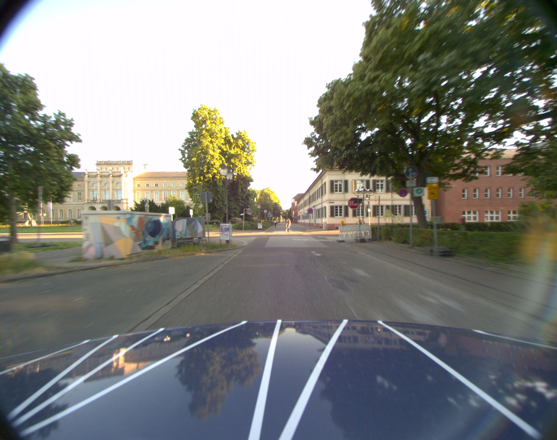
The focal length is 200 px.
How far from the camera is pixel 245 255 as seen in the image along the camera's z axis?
30.4ft

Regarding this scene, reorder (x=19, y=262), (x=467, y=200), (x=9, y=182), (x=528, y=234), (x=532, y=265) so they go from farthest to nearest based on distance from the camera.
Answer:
1. (x=467, y=200)
2. (x=9, y=182)
3. (x=528, y=234)
4. (x=19, y=262)
5. (x=532, y=265)

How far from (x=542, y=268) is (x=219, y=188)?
33.6 metres

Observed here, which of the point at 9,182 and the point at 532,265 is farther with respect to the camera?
the point at 9,182

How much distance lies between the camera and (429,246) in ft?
27.5

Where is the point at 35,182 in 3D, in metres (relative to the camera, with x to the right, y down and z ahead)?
(-13.47, -2.17, 10.78)

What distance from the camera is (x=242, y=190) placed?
37.0 m

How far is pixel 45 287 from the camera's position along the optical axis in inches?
186

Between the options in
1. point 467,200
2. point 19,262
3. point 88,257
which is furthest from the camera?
point 467,200

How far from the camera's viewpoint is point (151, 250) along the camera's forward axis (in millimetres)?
8331

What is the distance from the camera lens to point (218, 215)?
3464 cm

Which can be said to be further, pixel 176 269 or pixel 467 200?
pixel 467 200

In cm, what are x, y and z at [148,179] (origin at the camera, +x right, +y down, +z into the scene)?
(-4913, -1599, 7313)

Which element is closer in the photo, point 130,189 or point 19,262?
point 19,262

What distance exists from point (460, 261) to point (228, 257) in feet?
28.9

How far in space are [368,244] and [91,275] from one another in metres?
12.8

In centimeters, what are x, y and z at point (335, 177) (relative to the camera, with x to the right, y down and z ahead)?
(761, -607, 2666)

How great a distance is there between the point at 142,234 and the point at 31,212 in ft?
32.2

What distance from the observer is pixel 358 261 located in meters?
7.93

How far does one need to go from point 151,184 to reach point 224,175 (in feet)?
256

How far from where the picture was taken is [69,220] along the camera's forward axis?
6742cm

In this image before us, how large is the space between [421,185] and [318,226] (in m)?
25.1

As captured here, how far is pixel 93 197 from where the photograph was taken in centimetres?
7068
